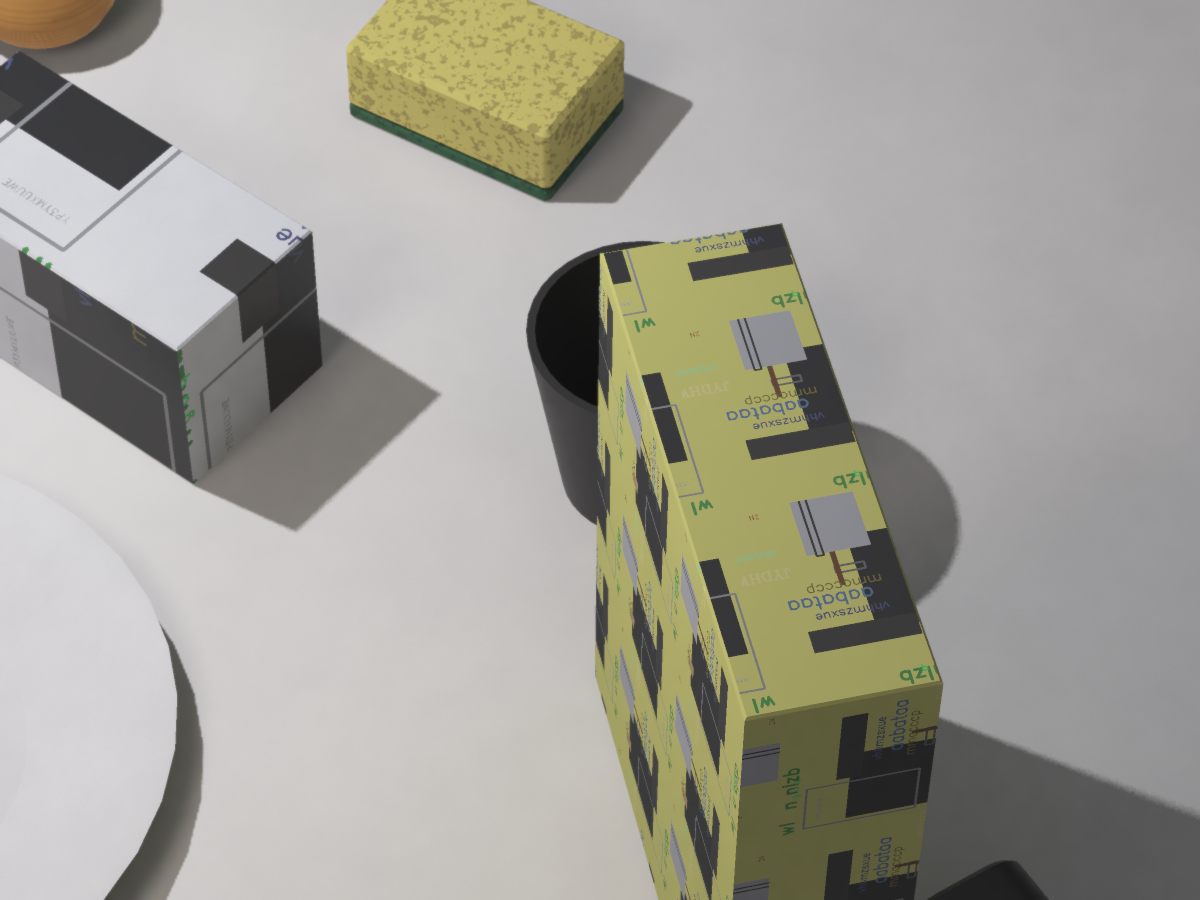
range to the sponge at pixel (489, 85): 1.41 m
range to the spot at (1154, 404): 1.37 m
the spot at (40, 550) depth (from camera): 1.30 m
